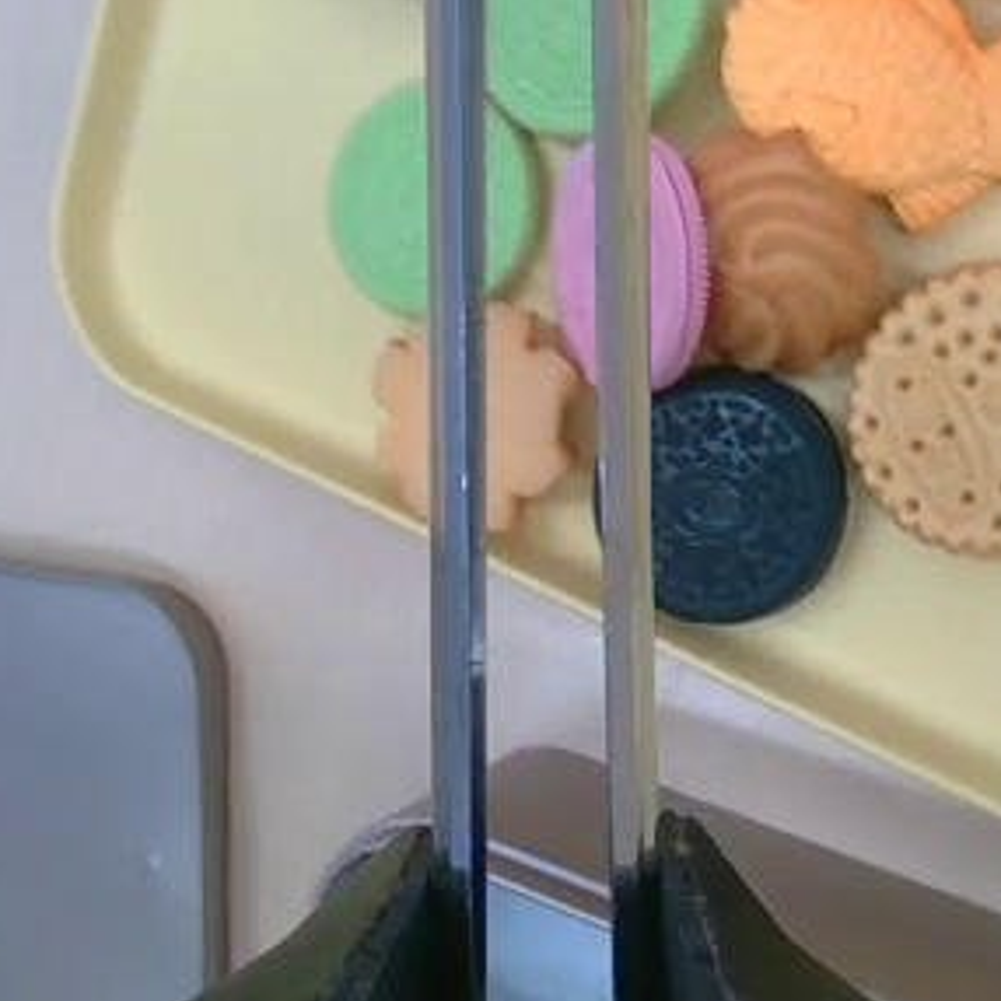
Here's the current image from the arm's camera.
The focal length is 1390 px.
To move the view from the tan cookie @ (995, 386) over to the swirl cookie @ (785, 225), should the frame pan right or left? left
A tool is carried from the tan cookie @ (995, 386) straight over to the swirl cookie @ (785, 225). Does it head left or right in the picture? left
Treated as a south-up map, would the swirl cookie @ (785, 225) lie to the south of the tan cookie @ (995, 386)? yes
